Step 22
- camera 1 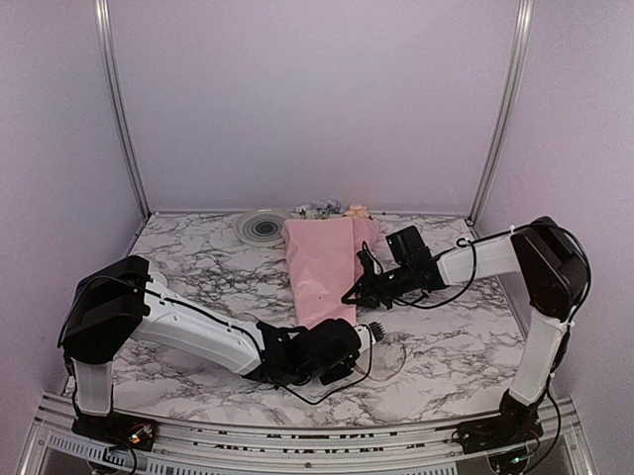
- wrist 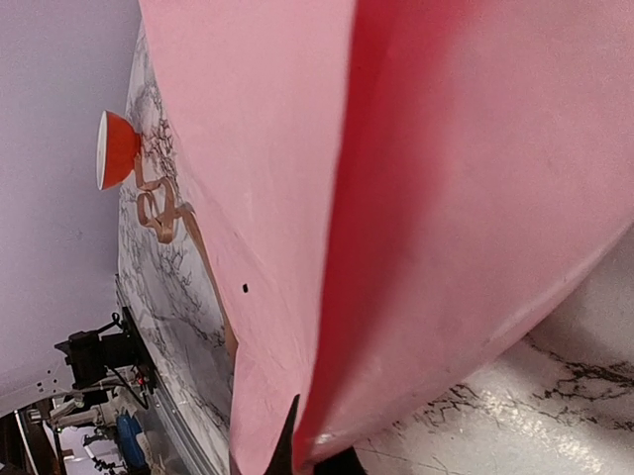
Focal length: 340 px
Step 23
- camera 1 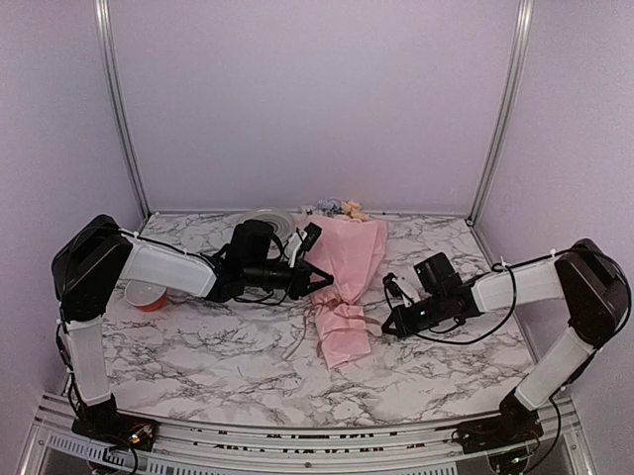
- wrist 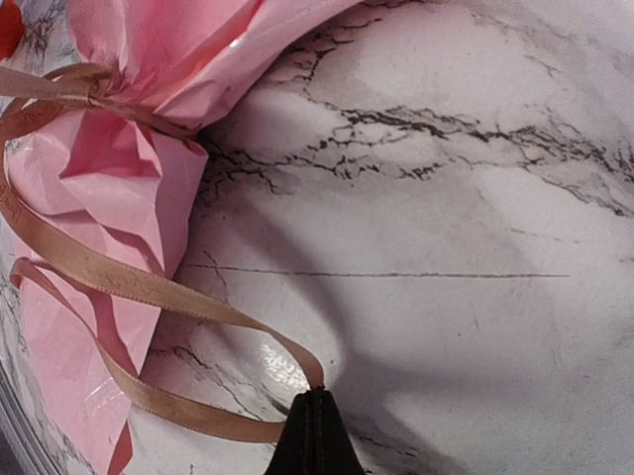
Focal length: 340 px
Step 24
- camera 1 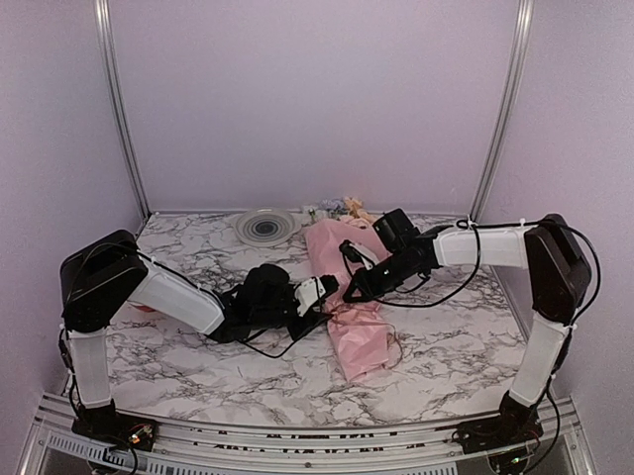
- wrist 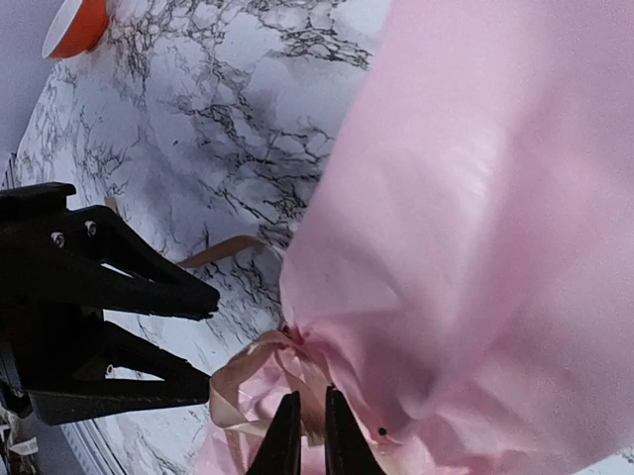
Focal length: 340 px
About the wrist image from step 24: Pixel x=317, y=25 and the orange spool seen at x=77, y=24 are twelve inches apart.
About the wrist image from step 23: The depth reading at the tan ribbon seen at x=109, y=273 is three inches.
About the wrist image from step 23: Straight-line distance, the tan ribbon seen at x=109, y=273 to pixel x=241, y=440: three inches.
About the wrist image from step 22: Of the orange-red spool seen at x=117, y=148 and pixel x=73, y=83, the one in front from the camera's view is the orange-red spool seen at x=117, y=148.
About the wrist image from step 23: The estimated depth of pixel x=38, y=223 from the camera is three inches.
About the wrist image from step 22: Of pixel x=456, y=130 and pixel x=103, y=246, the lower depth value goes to pixel x=456, y=130.
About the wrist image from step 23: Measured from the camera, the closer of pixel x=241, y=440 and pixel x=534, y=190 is pixel x=534, y=190.
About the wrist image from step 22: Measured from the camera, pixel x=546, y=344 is three inches away.
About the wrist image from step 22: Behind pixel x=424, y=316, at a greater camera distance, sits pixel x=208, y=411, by seven inches.
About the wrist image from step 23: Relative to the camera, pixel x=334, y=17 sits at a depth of four inches.
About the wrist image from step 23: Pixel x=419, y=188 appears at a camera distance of four inches.
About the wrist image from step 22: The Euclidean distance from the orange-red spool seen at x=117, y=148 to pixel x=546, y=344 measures nineteen inches.
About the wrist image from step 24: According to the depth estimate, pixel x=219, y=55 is nine inches from the camera.
